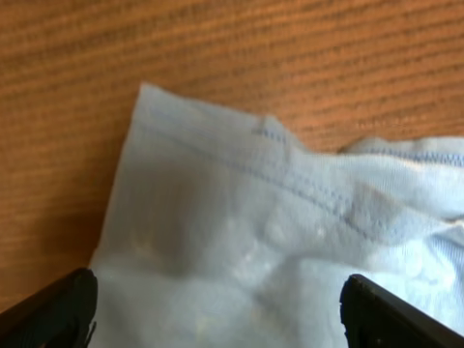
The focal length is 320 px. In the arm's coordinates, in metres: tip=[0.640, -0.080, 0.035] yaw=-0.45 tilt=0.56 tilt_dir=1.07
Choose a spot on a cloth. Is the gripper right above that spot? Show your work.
Cloth: at (249, 217)
Spot straight below the gripper: (216, 267)
Error right in the picture ≈ 0.014 m
Error up in the picture ≈ 0.020 m
Picture right, in the arm's axes = (cos(yaw), sin(yaw)) = (cos(-0.45), sin(-0.45)) = (0.900, -0.435)
Picture up, in the arm's axes = (-sin(yaw), cos(yaw)) = (0.435, 0.900)
Move = error right × picture right + error up × picture up = 0.014 × (0.900, -0.435) + 0.020 × (0.435, 0.900) = (0.021, 0.012) m
Goal = tip + move = (0.640, -0.080) + (0.021, 0.012) = (0.661, -0.068) m
Length of the move = √(0.021² + 0.012²) = 0.024 m
Lined up (within 0.02 m)? 0.024 ≥ 0.02, so no
